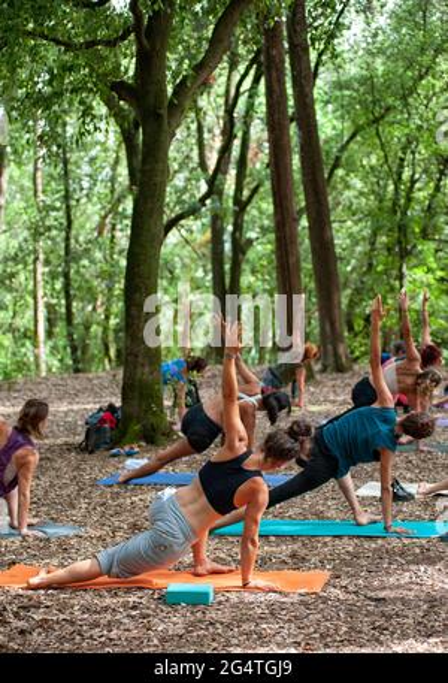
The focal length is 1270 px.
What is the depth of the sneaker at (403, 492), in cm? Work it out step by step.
Edge pixels: (393, 480), (413, 499)
Actual span across the line of sight ≈ 23.3 cm
Apparent span = sqrt((413 - 393)^2 + (499 - 480)^2) = 28 px
Depth = focal length * actual span / apparent span = 1270 * 23.3 / 28 = 1056.8 cm
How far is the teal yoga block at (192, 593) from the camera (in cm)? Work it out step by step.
Edge pixels: (164, 594), (214, 594)
Actual span across the line of sight ≈ 27.2 cm
Apparent span = 214 - 164 = 50 px
Depth = focal length * actual span / apparent span = 1270 * 27.2 / 50 = 690.9 cm
